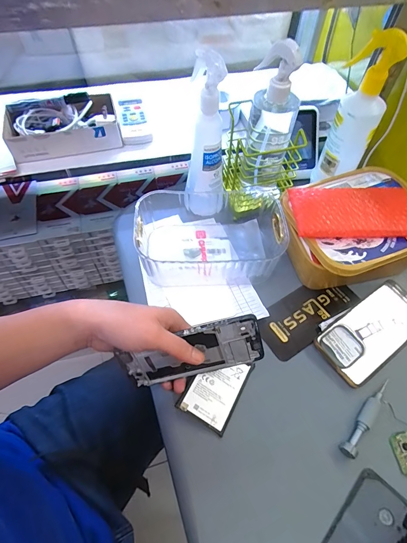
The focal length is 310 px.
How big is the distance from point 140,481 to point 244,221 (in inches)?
17.94

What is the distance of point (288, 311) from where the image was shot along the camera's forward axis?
17.96 inches

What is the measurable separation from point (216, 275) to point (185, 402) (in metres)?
0.18

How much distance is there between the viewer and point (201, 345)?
1.161 ft

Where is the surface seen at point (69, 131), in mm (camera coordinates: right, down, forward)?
(-220, -231, 517)

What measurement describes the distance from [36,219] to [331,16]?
0.78 m

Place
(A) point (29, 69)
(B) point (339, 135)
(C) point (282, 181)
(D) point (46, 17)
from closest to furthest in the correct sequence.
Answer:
(D) point (46, 17) → (B) point (339, 135) → (C) point (282, 181) → (A) point (29, 69)

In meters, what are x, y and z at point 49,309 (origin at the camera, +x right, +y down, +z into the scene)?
(-0.163, 0.040, 0.333)

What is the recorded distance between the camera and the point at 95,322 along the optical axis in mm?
321

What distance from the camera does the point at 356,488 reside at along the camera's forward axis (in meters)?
0.34

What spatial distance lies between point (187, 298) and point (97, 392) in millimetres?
211

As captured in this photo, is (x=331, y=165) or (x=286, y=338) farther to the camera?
(x=331, y=165)

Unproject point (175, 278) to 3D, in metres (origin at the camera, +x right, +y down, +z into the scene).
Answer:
(-0.043, 0.010, 0.477)

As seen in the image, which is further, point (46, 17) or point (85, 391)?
point (85, 391)

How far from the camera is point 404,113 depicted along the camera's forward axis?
0.53 meters

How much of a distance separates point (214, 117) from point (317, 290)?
0.951 feet

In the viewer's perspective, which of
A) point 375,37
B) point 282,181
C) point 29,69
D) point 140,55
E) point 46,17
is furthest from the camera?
point 140,55

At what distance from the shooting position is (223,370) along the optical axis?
0.40 metres

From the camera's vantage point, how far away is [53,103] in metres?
0.54

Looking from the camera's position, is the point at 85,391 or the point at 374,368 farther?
the point at 85,391

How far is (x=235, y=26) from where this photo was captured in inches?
28.07

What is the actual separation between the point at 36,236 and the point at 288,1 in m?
0.66

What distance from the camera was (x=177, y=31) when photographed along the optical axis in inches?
28.31
